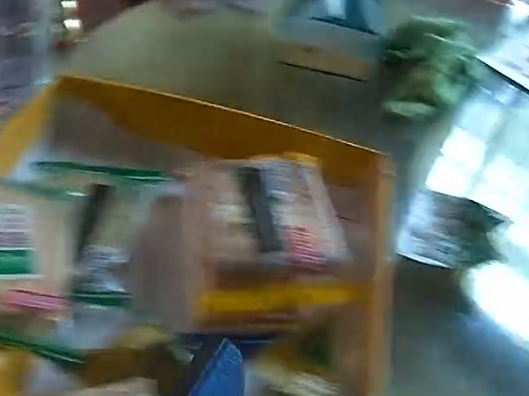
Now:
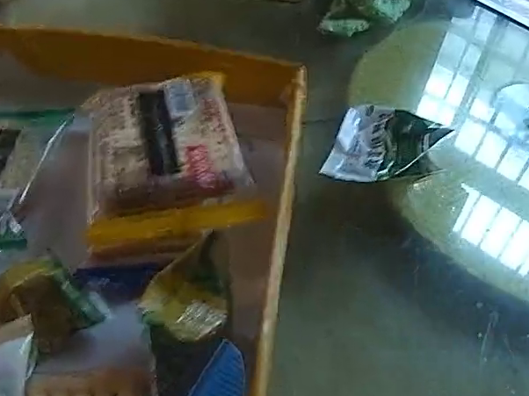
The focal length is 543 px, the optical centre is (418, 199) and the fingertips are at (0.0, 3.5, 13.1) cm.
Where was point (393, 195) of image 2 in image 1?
[459, 276]
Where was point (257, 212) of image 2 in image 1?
[354, 292]
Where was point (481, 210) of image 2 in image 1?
out of view
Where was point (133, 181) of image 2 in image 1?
[242, 256]
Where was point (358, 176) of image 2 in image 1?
[434, 261]
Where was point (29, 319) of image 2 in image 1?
[143, 380]
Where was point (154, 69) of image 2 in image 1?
[245, 143]
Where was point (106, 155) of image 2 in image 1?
[213, 228]
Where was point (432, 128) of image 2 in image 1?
[494, 217]
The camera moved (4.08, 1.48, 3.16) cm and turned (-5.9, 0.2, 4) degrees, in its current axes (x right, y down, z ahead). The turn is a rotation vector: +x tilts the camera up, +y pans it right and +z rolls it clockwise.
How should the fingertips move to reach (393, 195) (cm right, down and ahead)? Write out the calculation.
Match in image 1: (459, 276)
Lens distortion: small
Without the rotation = (459, 276) rotated by (5.9, -0.2, -4) degrees = (460, 217)
Disparity in x = 460 - 393 = 67 px
Pixels from centre = 460 - 418 = 42 px
Depth = (focal length × move right - pixels from centre × move ahead) / disparity = (543 × 4.08 - 42 × 3.16) / 67 = (2215.44 - 132.72) / 67 = 2082.72 / 67 = 31.1 cm
Right of the camera = (x - centre x) × depth / focal length = (393 - 418) × 31.1 / 543 = -1.4 cm
Down from the camera = (y - centre y) × depth / focal length = (195 - 199) × 31.1 / 543 = -0.2 cm
From the fingertips = (right, down, depth) - fingertips = (-1.4, -0.2, 31.1) - (0.0, 3.5, 13.1) = (-1.4, -3.7, 18.0) cm
Is that point where the fingertips would close? no
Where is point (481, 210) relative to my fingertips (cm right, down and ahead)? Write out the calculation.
Match in image 1: out of view, so can't triangulate
Depth ≈ 33.0 cm
Right of the camera = (x - centre x) × depth / focal length = (481 - 418) × 33.0 / 543 = 3.8 cm
Down from the camera = (y - centre y) × depth / focal length = (210 - 199) × 33.0 / 543 = 0.7 cm
From the fingertips = (right, down, depth) - fingertips = (3.8, 0.7, 33.0) - (0.0, 3.5, 13.1) = (3.8, -2.8, 19.9) cm
Is that point where the fingertips would close? no
